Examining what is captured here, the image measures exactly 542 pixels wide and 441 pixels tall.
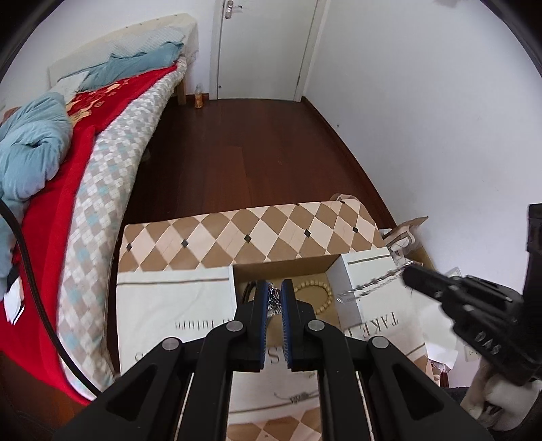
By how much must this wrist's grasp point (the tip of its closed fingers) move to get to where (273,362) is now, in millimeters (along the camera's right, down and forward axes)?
(1, 172, 147)

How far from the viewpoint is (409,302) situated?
36.6 centimetres

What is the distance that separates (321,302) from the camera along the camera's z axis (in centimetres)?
34.5

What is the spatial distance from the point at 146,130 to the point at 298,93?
5.812ft

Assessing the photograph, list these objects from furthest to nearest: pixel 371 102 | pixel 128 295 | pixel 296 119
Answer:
pixel 296 119, pixel 371 102, pixel 128 295

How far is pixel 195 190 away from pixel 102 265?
29.65 inches

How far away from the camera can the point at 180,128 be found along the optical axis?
1339 mm

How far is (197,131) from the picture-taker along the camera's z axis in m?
1.339

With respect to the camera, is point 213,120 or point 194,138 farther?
point 213,120

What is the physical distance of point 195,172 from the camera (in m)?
1.096

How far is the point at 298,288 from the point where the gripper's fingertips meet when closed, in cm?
23.2

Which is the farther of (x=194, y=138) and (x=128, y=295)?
(x=194, y=138)

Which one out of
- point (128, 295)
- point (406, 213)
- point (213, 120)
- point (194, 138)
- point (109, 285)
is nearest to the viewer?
point (128, 295)

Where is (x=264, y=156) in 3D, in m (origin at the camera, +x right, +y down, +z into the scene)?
(-0.051, -0.465, 1.258)

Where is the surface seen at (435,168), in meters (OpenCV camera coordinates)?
(0.729, -0.277, 0.691)

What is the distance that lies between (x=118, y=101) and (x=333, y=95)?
1.505m

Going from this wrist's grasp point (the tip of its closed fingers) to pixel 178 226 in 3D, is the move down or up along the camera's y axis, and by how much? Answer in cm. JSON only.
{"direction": "up", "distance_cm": 4.2}

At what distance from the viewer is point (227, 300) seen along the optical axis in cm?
32.4

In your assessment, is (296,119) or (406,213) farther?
(296,119)

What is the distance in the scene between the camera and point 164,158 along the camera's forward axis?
113.5 cm

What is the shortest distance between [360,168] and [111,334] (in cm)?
147.1

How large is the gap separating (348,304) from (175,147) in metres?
1.362

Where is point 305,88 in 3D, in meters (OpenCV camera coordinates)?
(0.340, -1.481, 1.790)

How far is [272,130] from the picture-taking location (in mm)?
1459

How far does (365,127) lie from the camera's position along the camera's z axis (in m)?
1.129

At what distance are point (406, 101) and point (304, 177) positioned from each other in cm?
75.7

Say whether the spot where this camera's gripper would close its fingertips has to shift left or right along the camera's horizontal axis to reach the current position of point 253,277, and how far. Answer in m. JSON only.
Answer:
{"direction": "left", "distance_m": 0.032}
